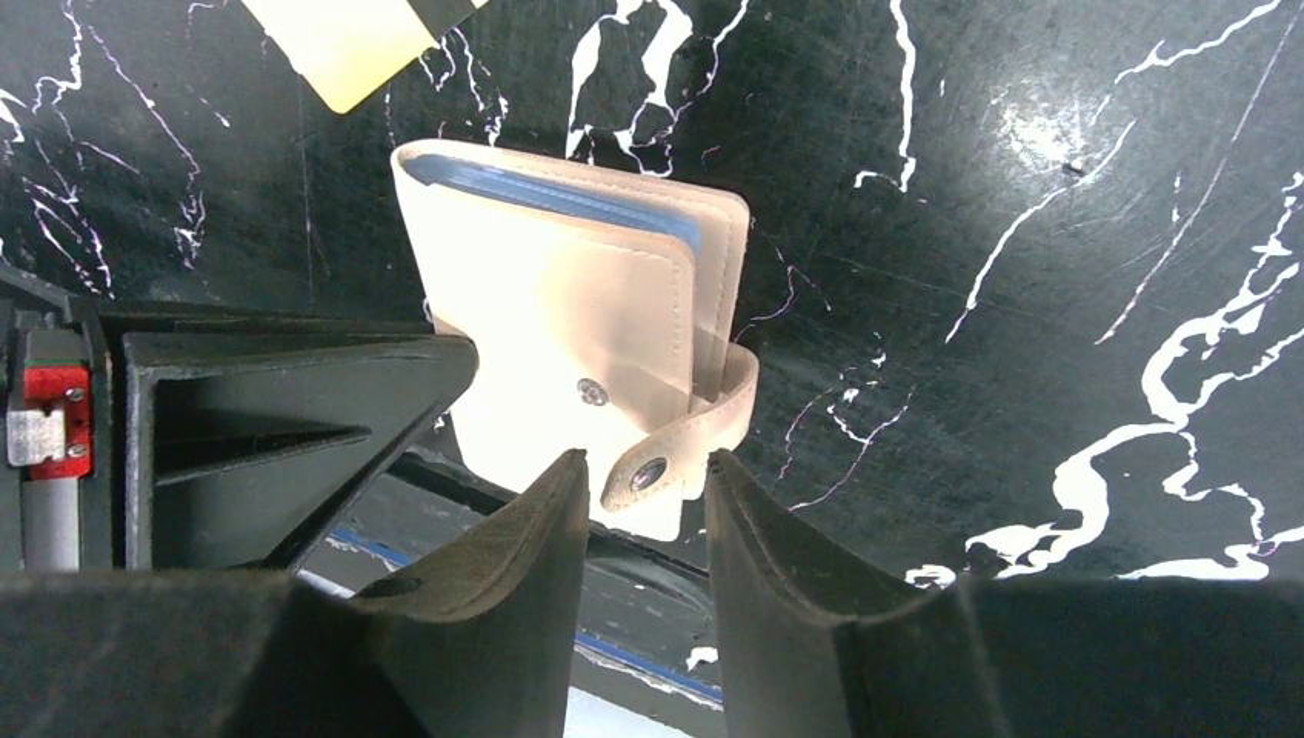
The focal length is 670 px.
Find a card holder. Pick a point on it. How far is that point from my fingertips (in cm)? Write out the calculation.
Where the fingertips would meet: at (644, 461), depth ~ 14.9 cm
Card holder: at (582, 257), depth ~ 15.0 cm
Ahead = object depth - fingertip depth = 15.0 - 14.9 = 0.1 cm
Right of the fingertips ~ -1.4 cm
Down from the fingertips ~ -4.6 cm
Distance = sqrt(ahead**2 + right**2 + down**2) = sqrt(0.1**2 + (-1.4)**2 + (-4.6)**2) = 4.8 cm
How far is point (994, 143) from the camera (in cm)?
12.0
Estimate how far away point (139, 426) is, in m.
0.117
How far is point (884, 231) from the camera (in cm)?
13.7
